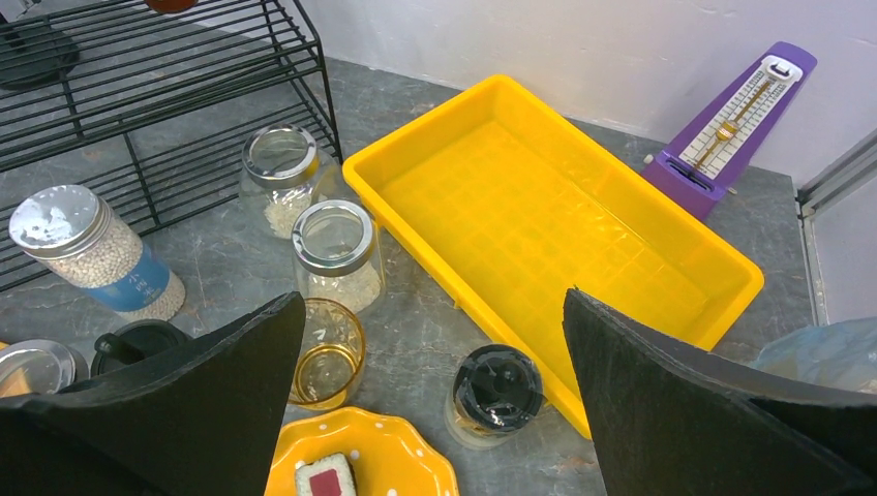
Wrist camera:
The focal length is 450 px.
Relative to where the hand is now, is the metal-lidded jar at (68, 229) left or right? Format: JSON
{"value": "left"}

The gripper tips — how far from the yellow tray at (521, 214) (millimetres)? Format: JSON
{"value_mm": 388}

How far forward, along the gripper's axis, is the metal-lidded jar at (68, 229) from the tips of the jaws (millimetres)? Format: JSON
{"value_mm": 126}

